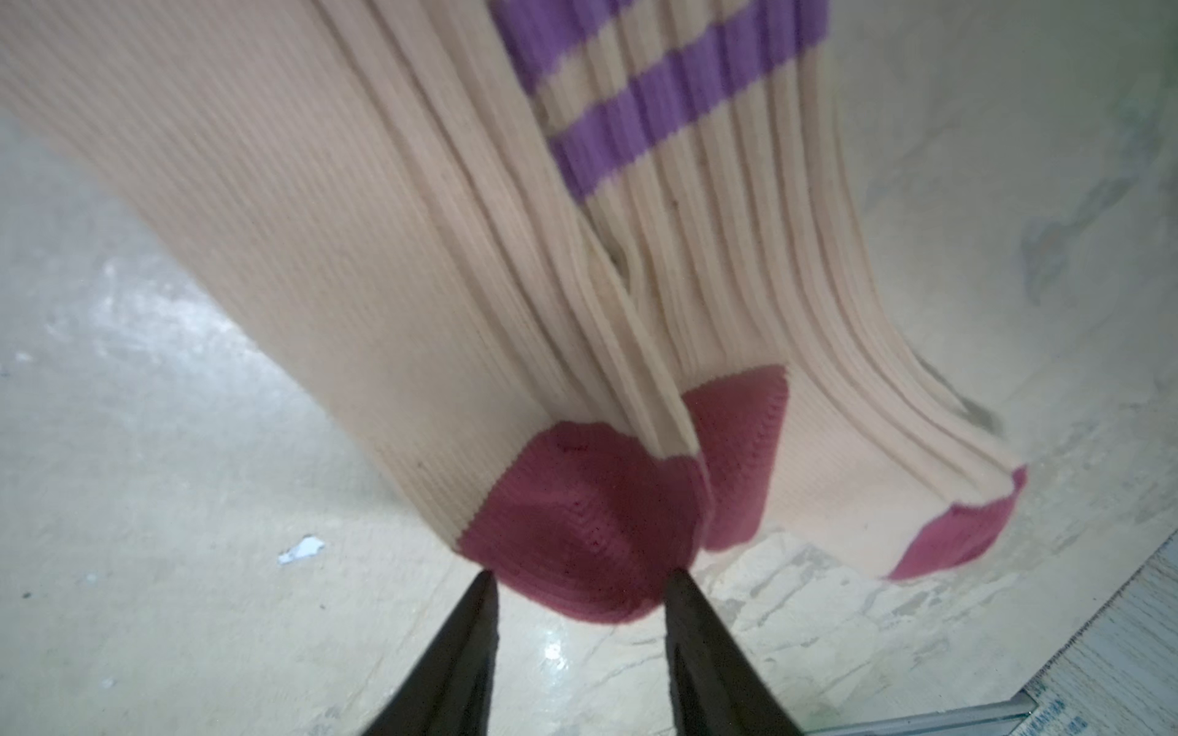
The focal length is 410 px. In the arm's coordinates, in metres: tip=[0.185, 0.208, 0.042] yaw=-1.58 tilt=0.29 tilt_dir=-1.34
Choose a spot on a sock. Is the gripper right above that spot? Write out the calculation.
Sock: at (321, 144)
Spot straight below the gripper: (576, 576)
Offset right in the picture ≈ -0.040 m
Offset up in the picture ≈ 0.089 m
Picture right, in the arm's axes = (cos(yaw), sin(yaw)) = (cos(-1.58), sin(-1.58)) = (-0.009, -1.000)
Picture up, in the arm's axes = (-sin(yaw), cos(yaw)) = (1.000, -0.009)
Move = offset right × picture right + offset up × picture up = -0.040 × (-0.009, -1.000) + 0.089 × (1.000, -0.009) = (0.089, 0.039) m
New position = tip + move = (0.185, 0.208) + (0.089, 0.039) = (0.274, 0.247) m
Length of the move = √(0.089² + 0.039²) = 0.097 m
Lined up (within 0.02 m)? 0.097 ≥ 0.02, so no
